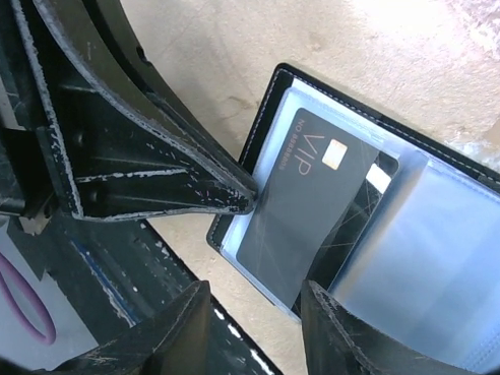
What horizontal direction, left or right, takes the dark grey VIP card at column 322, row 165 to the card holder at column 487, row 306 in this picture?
right

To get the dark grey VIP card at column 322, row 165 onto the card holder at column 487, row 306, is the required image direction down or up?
down

